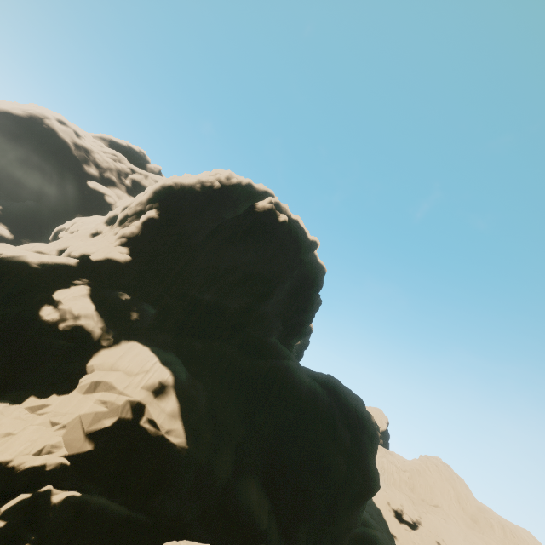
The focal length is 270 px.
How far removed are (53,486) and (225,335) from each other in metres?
20.2

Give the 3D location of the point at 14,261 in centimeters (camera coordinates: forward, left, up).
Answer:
(2081, 1974, 81)

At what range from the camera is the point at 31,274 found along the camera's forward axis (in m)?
21.8

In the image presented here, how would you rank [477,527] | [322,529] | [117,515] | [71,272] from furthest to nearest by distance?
[477,527] → [322,529] → [71,272] → [117,515]

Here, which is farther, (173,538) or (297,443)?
(297,443)

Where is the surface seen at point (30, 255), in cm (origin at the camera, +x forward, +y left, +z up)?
(2170, 1930, 139)

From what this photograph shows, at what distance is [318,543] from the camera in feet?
91.0

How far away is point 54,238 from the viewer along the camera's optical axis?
160 ft

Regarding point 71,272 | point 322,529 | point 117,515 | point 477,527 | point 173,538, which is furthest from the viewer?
point 477,527

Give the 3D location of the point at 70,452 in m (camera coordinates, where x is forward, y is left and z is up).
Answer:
(16.91, 12.55, -11.17)

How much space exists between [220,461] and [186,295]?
1821cm

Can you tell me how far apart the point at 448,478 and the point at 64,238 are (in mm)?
100648

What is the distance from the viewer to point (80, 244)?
27406 millimetres

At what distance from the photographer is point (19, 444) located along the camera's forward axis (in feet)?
51.4

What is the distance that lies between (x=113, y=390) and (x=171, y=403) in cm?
452

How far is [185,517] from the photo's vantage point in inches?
803

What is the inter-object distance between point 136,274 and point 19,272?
9203 mm

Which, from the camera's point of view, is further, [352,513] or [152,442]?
[352,513]

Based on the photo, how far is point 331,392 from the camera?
3981 centimetres

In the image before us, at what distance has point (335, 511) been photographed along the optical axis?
91.3 ft

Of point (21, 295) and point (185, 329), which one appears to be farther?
point (185, 329)

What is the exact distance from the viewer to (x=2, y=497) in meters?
14.9

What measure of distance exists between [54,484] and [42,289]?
1423cm
